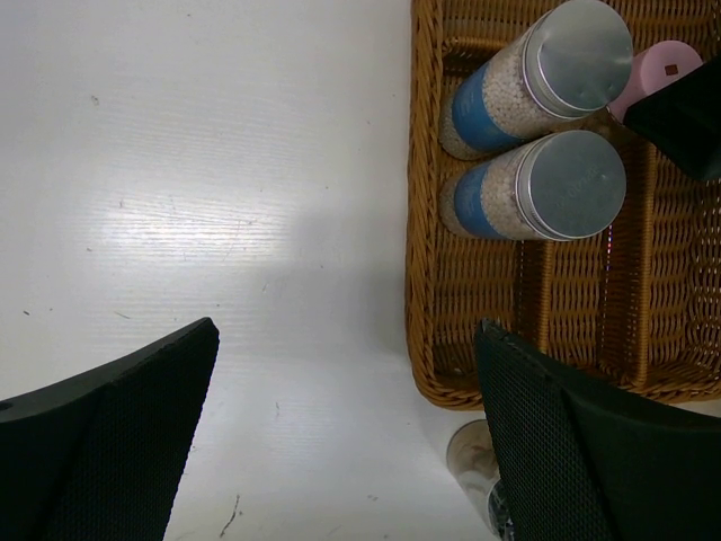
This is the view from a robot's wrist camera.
<question>Please report the distance between the lens and the tray near (473, 295). Answer in cm. Roughly is fine.</question>
<answer>39</answer>
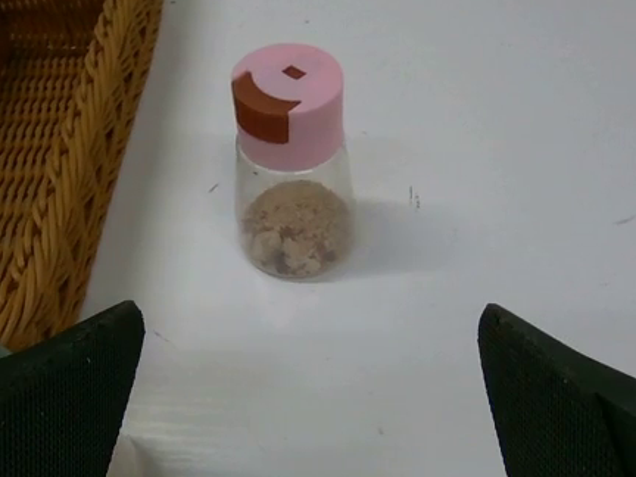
<question>Please report the distance between the lens and the tray near (21, 128). Answer in cm. Roughly is fine.</question>
<answer>37</answer>
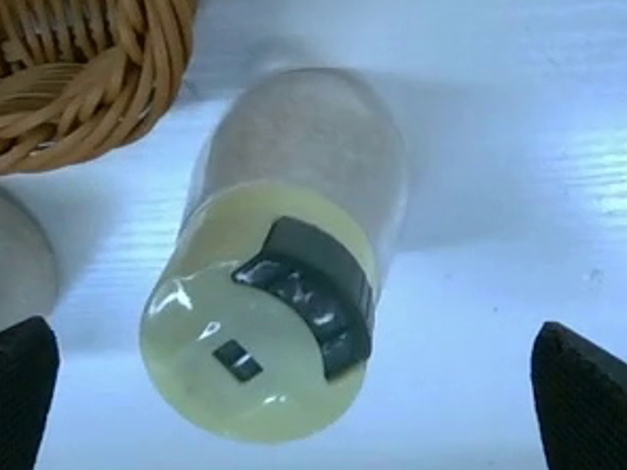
<question>Please report the distance between the lens and the yellow-capped cream bottle near (263, 269). Answer in cm. Roughly is fine.</question>
<answer>16</answer>
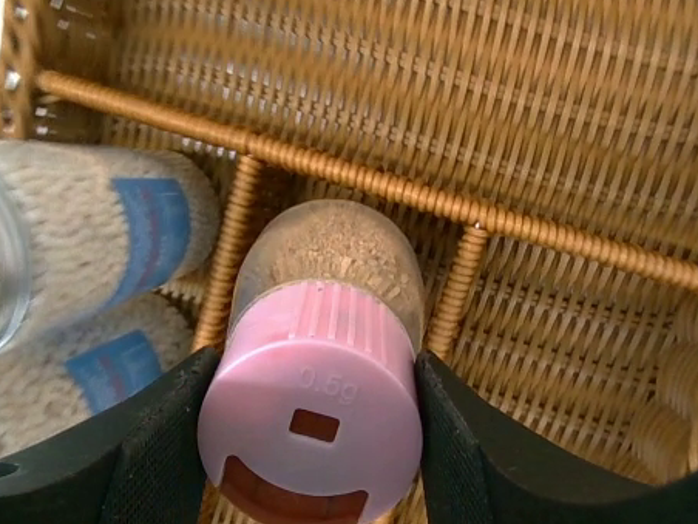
<question>Please report the distance between the lens and the pink-capped bottle near (312, 433). Answer in cm. Roughly is fine.</question>
<answer>12</answer>
